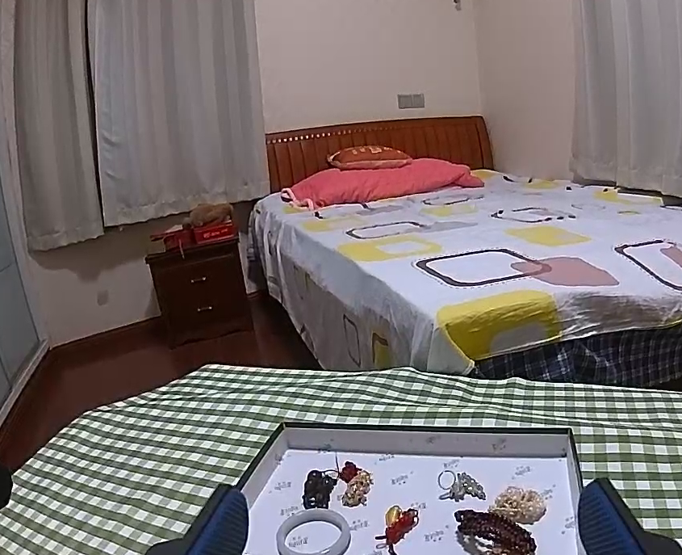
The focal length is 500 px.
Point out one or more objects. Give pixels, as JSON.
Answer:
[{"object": "shallow green-edged tray", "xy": [566, 456]}]

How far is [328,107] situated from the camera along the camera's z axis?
105.17 inches

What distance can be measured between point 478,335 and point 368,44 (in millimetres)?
2412

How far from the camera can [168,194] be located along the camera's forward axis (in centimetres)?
240.5

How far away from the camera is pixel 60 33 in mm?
2022

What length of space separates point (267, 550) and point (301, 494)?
0.267 ft

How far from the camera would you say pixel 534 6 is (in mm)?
2221

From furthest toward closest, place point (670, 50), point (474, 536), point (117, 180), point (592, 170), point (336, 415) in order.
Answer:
point (117, 180) → point (592, 170) → point (670, 50) → point (336, 415) → point (474, 536)

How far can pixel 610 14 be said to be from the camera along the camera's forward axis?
1675 mm

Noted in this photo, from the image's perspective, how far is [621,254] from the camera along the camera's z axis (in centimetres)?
98.1

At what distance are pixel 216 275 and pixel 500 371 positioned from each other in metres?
1.78

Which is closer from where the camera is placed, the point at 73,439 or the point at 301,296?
the point at 73,439

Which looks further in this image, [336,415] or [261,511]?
[336,415]

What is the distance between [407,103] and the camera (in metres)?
2.80

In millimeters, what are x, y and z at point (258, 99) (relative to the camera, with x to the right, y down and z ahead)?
(-436, -915, 2406)

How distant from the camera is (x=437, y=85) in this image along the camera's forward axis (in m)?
2.82

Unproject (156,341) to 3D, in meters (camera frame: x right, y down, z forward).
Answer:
(-0.950, 0.295, 2.406)

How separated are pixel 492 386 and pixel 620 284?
387mm
